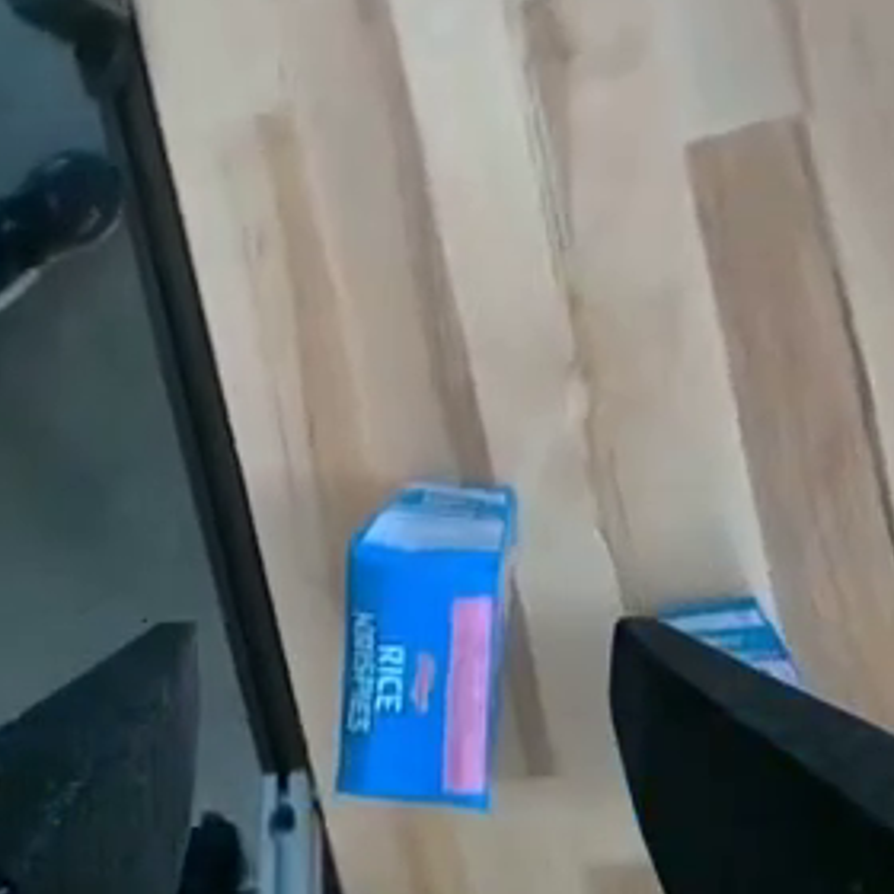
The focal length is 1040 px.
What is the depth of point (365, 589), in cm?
27.3
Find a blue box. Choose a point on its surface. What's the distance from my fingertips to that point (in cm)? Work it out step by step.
Where the fingertips would meet: pixel (419, 659), depth ≈ 10.9 cm
Blue box: pixel (423, 643), depth ≈ 27.0 cm
Ahead = object depth - fingertip depth = 27.0 - 10.9 = 16.1 cm
Right of the fingertips ≈ 1.7 cm
Down from the fingertips ≈ 2.3 cm
Distance = √(ahead² + right² + down²) = √(16.1² + 1.7² + 2.3²) = 16.4 cm
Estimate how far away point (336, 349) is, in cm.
39.4
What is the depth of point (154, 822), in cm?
8.7
